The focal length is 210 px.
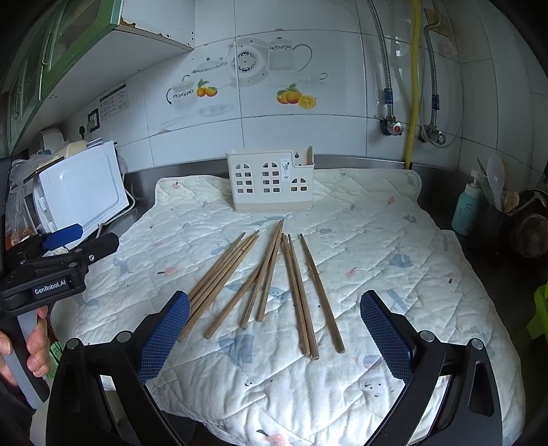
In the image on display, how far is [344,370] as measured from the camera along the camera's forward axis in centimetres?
17.2

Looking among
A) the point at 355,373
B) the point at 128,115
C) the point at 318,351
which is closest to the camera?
the point at 355,373

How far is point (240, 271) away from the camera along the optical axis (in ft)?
1.044

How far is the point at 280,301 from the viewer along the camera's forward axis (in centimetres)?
26.4

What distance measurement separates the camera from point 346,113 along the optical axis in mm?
451

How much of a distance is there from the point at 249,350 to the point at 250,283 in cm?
10.6

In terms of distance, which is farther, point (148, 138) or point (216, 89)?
point (148, 138)

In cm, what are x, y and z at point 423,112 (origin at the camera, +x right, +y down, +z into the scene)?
(39.2, -31.7, 37.7)

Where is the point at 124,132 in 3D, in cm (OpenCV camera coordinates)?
(-53.1, -35.9, 55.1)

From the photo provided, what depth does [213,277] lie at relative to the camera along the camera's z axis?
0.997 ft

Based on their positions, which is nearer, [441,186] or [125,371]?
[125,371]

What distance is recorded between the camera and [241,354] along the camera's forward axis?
199 mm

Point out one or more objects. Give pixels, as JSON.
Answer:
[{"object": "teal bottle", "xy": [466, 213]}]

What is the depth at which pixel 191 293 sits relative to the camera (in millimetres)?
276

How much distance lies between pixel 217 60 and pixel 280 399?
69.1cm

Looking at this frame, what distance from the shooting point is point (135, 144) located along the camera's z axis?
57.2 centimetres

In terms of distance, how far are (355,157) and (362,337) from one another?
1.435ft

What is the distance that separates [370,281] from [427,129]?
44.9 centimetres
